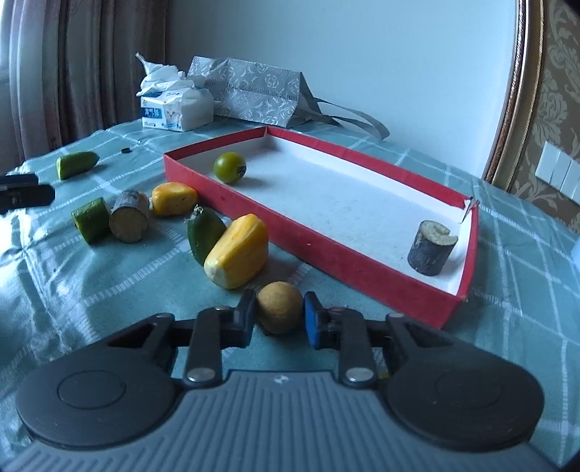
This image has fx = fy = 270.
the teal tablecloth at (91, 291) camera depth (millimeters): 156
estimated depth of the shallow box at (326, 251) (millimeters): 181
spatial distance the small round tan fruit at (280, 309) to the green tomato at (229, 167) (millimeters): 188
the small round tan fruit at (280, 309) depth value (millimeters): 125
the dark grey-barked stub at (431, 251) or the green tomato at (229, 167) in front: dark grey-barked stub
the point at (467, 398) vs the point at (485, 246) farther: point at (485, 246)
